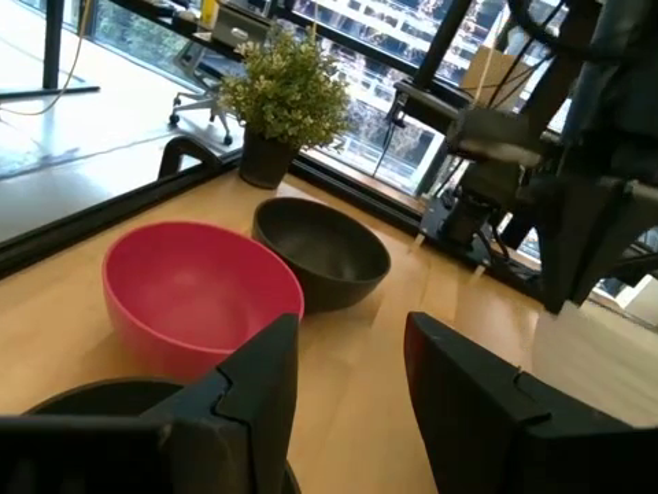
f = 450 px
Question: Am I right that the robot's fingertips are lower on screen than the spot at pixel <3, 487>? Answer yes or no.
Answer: No.

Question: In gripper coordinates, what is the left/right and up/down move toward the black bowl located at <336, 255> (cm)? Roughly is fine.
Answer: 2 cm to the right and 13 cm down.

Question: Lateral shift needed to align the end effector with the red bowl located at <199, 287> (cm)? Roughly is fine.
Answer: 11 cm to the left.

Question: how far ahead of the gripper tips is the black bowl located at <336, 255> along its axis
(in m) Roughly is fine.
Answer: 0.40 m.

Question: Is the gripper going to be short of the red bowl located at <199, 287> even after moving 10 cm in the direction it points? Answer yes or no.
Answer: Yes.

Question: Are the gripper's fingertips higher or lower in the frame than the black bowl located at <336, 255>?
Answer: Lower.

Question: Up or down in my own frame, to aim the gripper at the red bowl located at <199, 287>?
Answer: Down.

